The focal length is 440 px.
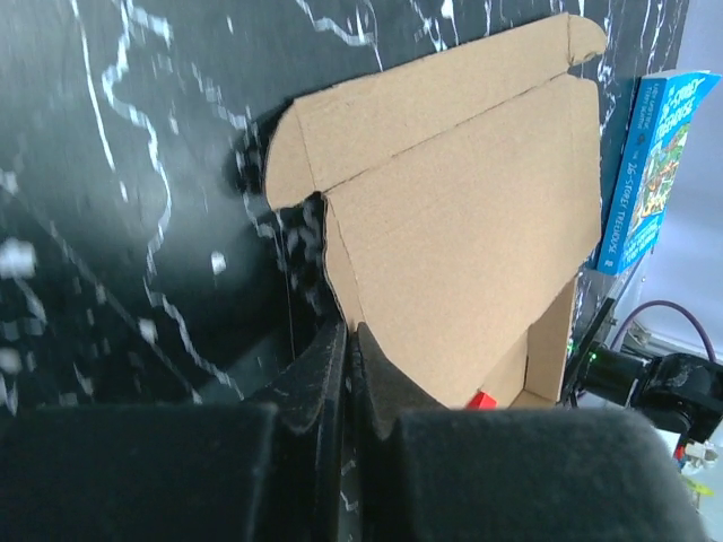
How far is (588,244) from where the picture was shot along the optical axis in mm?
313

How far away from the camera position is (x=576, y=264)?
12.01 inches

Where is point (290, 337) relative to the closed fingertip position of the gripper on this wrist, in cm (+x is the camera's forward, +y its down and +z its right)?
(1.4, 0.4, -2.1)

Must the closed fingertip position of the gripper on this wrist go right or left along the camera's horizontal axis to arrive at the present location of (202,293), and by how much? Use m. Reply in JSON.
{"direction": "left", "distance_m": 0.043}

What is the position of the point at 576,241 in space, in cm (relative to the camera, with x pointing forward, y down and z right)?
(29.8, -2.2, 15.1)

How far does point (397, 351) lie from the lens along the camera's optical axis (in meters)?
0.18

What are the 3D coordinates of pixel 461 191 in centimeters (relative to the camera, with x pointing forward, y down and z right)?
(19.3, -3.6, 4.7)

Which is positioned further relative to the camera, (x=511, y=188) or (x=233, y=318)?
(x=511, y=188)

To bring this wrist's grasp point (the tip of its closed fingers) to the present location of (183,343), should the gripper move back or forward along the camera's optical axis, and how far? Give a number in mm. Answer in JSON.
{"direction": "back", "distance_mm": 19}

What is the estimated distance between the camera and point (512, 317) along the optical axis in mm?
247

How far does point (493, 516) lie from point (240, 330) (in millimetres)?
125

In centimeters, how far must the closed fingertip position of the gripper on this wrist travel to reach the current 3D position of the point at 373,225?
3.9

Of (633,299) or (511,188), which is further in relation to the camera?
(633,299)

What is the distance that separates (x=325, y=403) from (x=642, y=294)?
2.923 feet

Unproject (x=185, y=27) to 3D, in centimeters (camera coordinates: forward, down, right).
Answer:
(10.5, -5.9, -4.0)

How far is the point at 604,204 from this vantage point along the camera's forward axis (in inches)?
17.22

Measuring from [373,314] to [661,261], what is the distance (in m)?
0.76

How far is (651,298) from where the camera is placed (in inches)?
31.11

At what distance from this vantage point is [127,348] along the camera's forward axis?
0.386ft

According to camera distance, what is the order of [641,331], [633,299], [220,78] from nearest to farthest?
[220,78] → [633,299] → [641,331]

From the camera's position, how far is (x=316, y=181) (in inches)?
5.51

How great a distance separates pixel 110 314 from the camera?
11.2 cm

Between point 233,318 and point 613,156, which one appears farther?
point 613,156

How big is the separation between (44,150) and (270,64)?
62 mm

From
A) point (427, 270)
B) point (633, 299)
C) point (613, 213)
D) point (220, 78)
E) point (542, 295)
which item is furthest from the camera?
point (633, 299)

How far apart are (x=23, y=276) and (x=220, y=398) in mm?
71

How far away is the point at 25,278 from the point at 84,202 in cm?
2.1
